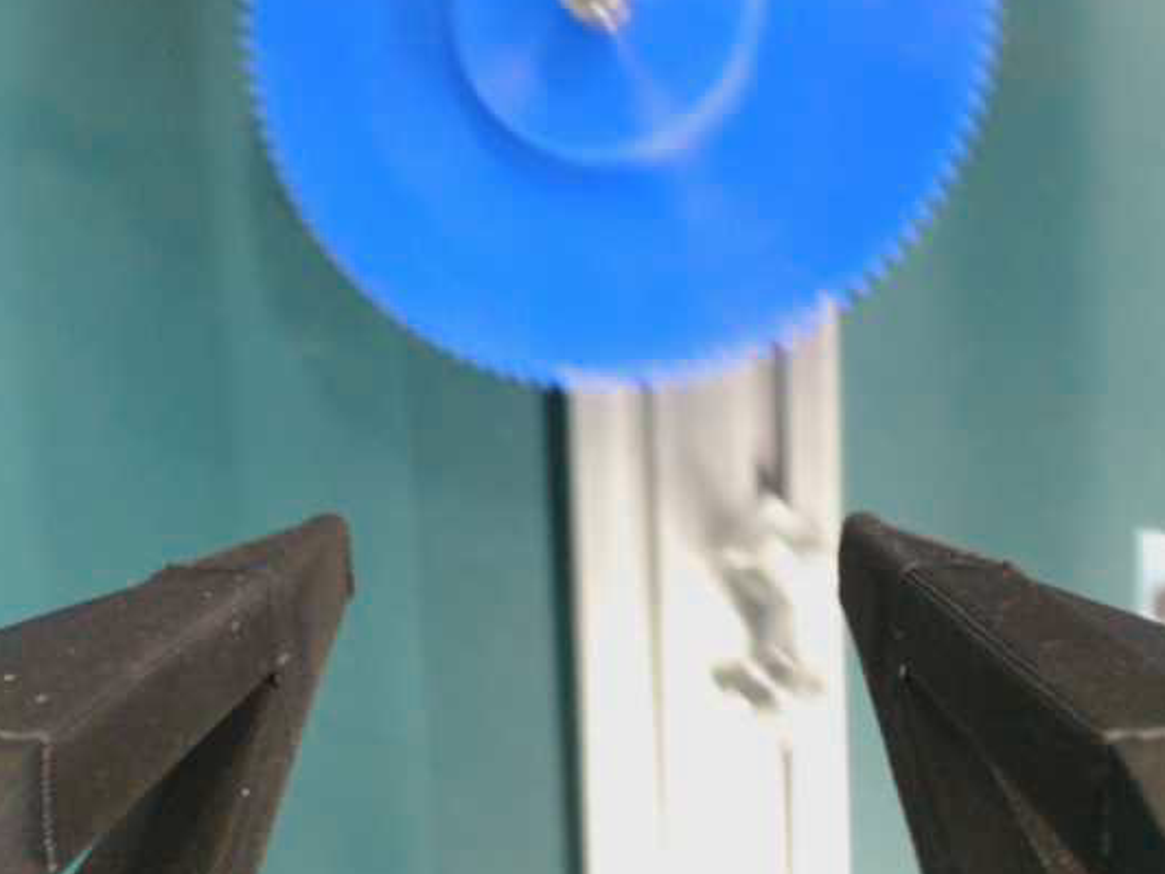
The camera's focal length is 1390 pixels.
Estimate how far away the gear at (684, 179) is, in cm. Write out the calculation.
Actual size ≈ 14.1 cm
Edges: (283, 179), (947, 179)
Size in the image = 947 - 283 = 664 px
Depth = focal length · actual size / size in the image = 1390 · 14.1 / 664 = 29.5 cm
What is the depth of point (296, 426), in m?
0.355
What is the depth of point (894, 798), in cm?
34.3
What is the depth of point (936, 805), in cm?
13.4
